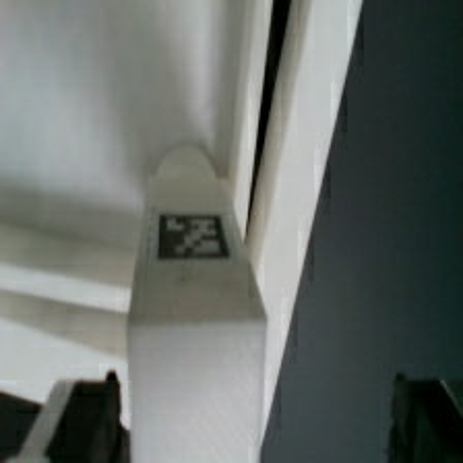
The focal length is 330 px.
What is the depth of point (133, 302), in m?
0.07
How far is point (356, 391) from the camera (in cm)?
20.7
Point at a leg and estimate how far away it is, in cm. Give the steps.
Location: (197, 311)
Opposite edges: (131, 302), (261, 302)
Size in pixels = 261 - 131 = 130 px
Real size ≈ 3.1 cm
Distance = focal length × real size / size in pixels = 330 × 3.1 / 130 = 7.9 cm
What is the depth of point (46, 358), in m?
0.14
